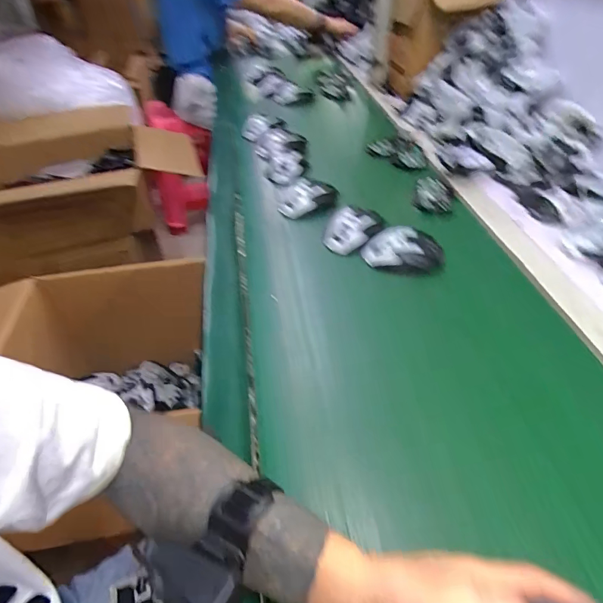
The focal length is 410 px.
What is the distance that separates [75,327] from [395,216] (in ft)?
2.248

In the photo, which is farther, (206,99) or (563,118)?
(206,99)

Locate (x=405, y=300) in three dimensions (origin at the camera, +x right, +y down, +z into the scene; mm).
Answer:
(151, -2, 590)

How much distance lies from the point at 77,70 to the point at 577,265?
1.621m

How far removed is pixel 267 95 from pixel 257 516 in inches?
49.53

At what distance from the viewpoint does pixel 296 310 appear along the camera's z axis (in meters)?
0.585

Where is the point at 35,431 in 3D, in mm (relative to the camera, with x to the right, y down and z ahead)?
(-170, 83, 257)

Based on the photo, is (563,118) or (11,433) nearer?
(11,433)

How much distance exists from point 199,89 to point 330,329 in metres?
1.402

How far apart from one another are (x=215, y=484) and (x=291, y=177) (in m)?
0.632

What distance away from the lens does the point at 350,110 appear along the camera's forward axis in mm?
1158

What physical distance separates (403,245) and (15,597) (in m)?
0.559

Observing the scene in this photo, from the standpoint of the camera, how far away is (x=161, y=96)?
77.47 inches

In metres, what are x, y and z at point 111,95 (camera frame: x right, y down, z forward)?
(-0.687, -0.747, 1.466)

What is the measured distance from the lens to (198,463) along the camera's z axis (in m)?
0.315

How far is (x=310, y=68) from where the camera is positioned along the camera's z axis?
1.581 meters

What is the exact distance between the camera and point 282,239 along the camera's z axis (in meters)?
0.680

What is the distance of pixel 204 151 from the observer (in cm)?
187.9

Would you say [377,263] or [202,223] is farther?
[202,223]

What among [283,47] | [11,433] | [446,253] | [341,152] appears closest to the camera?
[11,433]

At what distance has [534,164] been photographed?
81.6 centimetres

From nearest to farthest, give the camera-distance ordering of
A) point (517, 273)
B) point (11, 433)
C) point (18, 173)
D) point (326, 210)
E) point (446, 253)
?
1. point (11, 433)
2. point (517, 273)
3. point (446, 253)
4. point (326, 210)
5. point (18, 173)

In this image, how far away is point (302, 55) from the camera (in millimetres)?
1605
